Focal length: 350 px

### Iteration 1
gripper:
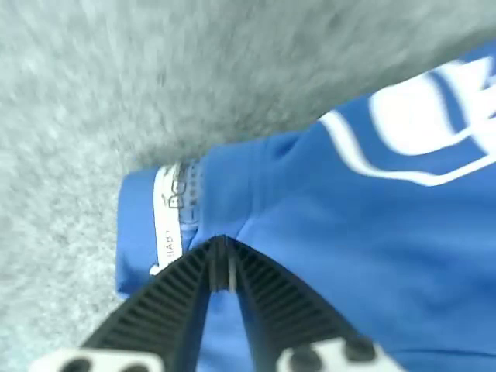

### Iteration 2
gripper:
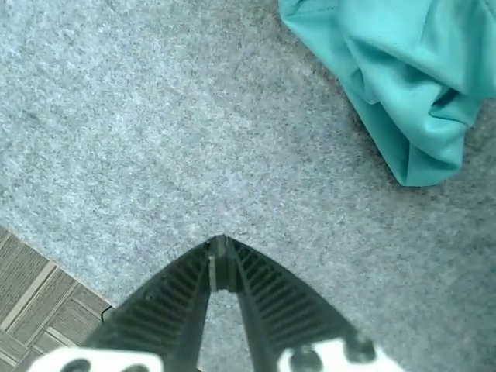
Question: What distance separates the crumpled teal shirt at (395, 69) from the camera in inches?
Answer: approximately 6.5 inches

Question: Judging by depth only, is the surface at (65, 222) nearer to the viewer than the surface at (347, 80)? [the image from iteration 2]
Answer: no

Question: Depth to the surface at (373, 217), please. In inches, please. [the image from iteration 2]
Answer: approximately 8.6 inches

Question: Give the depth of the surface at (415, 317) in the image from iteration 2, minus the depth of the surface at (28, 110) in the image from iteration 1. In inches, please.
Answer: 3.3 inches

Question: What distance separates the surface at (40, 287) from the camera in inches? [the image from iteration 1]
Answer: approximately 6.8 inches

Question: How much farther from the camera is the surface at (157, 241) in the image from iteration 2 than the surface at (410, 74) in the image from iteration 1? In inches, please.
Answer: 3.6 inches

